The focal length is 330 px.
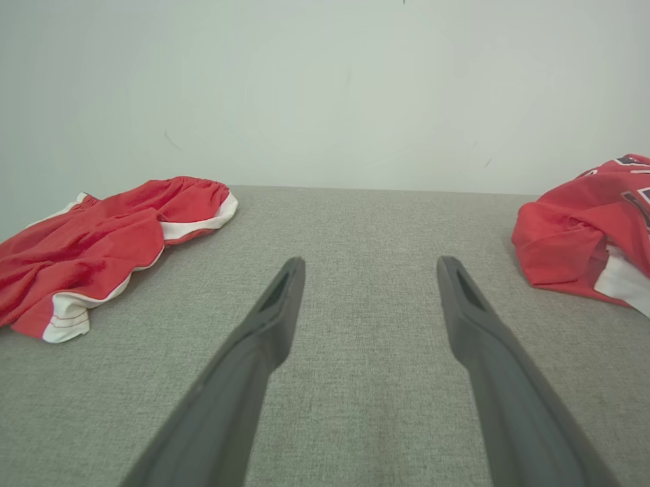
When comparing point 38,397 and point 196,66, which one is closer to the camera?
point 38,397

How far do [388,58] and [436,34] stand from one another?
0.269ft

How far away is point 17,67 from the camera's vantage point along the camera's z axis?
1.958 feet

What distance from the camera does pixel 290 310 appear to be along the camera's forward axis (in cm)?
9.1

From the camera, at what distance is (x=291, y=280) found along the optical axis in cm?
9.9

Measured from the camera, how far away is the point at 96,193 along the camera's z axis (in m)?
0.691

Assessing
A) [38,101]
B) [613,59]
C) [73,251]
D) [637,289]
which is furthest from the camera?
[38,101]

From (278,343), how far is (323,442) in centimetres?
12.0

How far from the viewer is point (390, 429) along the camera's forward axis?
174 millimetres

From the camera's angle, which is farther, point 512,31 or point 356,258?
point 512,31

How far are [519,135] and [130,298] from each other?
63.2cm

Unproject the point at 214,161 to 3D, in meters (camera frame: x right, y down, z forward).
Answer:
(-0.203, -0.153, 0.641)

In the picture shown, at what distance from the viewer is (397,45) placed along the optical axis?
1.708 ft

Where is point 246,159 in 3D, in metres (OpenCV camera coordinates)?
(-0.143, -0.156, 0.633)

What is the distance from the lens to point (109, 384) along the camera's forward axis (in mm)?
211

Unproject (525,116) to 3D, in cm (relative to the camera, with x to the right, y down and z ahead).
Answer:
(35.6, -22.9, 54.5)

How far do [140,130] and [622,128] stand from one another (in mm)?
881

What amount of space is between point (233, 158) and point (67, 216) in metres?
0.308

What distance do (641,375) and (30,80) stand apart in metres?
0.908

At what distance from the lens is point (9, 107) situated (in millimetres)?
630

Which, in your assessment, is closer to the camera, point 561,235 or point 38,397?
point 38,397

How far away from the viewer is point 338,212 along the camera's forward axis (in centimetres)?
38.4

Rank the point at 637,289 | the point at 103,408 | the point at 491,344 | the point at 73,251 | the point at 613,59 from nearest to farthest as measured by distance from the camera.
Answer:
the point at 491,344 → the point at 103,408 → the point at 637,289 → the point at 73,251 → the point at 613,59
